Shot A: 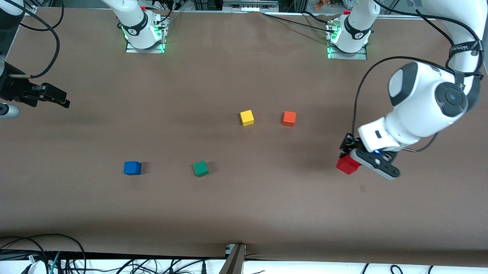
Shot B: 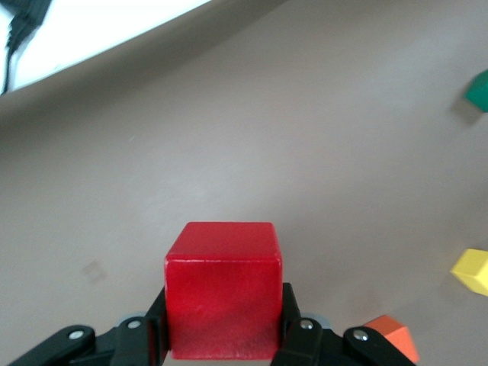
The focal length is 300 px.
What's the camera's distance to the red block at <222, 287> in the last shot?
about 12.2 cm
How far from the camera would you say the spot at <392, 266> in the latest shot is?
about 45.7 cm
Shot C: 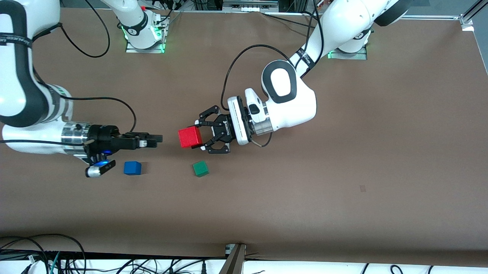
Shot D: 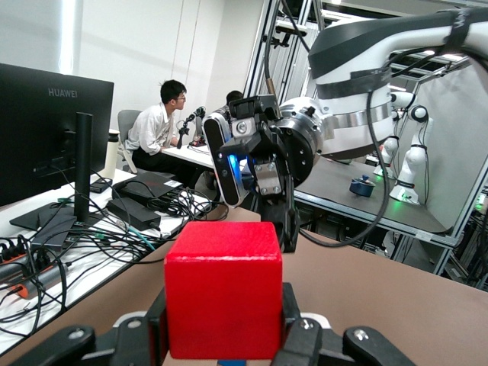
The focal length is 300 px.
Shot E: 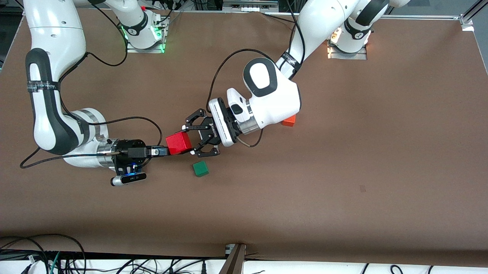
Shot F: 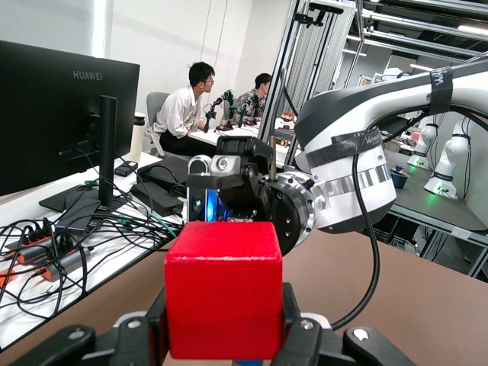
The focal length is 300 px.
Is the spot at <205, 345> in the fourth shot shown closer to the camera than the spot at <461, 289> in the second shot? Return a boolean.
true
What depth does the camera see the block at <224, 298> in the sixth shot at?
about 12.3 cm
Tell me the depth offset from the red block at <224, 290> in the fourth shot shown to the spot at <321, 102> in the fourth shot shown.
about 29.9 cm
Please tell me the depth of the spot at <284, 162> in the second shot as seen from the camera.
about 45.4 cm
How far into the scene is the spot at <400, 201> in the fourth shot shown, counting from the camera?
about 242.9 cm
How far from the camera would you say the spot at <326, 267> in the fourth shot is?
about 99.0 cm
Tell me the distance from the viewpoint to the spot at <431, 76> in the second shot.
about 49.4 cm
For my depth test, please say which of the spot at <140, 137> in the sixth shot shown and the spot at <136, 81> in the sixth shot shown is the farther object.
the spot at <140, 137> in the sixth shot shown
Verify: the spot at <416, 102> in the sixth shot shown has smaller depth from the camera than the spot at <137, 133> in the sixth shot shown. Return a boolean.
true
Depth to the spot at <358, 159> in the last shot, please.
about 34.6 cm
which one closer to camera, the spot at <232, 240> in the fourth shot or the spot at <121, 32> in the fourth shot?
the spot at <232, 240> in the fourth shot
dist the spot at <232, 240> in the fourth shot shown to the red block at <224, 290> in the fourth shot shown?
about 2.4 cm
